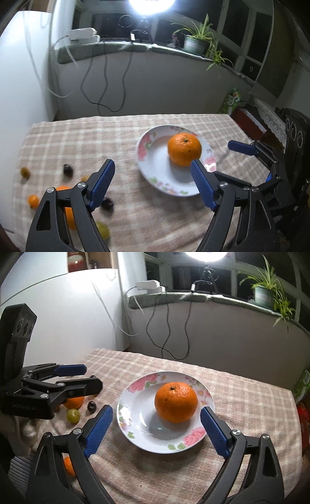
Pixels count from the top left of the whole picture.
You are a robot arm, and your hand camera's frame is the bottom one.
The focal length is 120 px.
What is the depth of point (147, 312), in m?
0.56
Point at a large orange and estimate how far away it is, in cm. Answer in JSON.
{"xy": [176, 401], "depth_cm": 17.5}
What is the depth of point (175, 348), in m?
0.63
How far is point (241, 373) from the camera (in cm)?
53.7
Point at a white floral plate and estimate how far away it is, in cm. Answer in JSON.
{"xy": [139, 412], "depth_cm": 22.3}
